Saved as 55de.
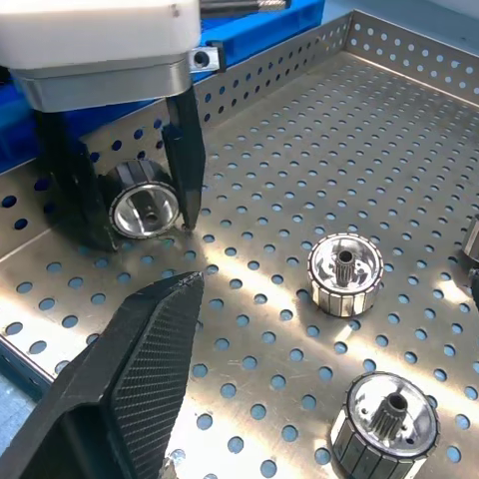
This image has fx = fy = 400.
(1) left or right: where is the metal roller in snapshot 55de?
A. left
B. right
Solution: B
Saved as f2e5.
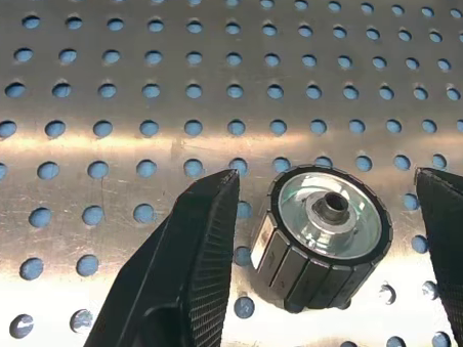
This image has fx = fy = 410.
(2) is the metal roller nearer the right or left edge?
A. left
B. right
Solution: B
